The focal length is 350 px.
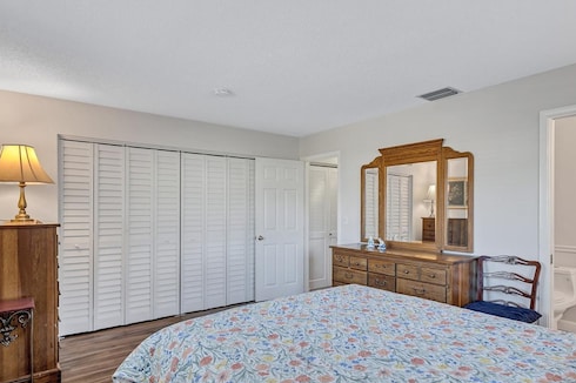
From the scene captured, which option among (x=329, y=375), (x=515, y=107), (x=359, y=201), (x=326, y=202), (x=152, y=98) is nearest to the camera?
(x=329, y=375)

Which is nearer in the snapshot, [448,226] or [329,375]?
[329,375]

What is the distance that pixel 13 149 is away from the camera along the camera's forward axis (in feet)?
9.75

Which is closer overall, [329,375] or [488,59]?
[329,375]

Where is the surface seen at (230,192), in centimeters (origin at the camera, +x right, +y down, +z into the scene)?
(-72, 2, 462)

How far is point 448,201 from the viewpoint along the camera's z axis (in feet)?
10.8

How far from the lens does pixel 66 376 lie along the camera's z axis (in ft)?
9.00

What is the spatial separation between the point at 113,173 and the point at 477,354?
374 centimetres

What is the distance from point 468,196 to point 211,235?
2.95 m

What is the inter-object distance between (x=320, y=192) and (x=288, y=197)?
742mm

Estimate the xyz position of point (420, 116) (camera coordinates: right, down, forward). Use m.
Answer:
(1.36, -0.76, 3.58)

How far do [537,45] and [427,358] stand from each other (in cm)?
215

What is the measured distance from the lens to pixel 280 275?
4.80 meters

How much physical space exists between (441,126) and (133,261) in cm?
352

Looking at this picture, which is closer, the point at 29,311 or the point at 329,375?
the point at 329,375

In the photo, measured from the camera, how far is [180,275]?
13.8 ft

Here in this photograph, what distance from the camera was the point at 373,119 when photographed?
4080 mm

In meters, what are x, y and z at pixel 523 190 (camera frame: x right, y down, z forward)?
(1.91, 0.00, 2.73)

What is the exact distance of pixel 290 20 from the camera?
2.05 m

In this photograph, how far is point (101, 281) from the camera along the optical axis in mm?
3750

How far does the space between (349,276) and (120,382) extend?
2.52 m

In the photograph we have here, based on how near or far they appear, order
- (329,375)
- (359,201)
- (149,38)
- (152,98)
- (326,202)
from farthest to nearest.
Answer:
(326,202) → (359,201) → (152,98) → (149,38) → (329,375)

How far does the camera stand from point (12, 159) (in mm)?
2926
